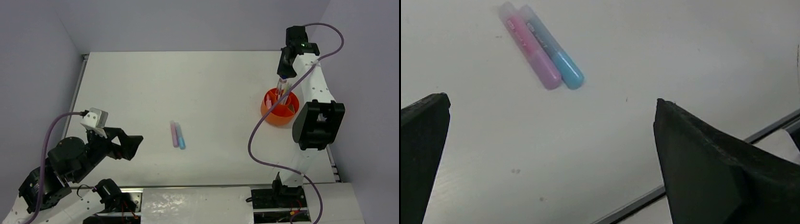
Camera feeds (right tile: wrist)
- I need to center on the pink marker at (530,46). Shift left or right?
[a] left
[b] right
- a
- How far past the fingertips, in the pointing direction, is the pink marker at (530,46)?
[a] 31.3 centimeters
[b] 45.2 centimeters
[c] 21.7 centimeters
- c
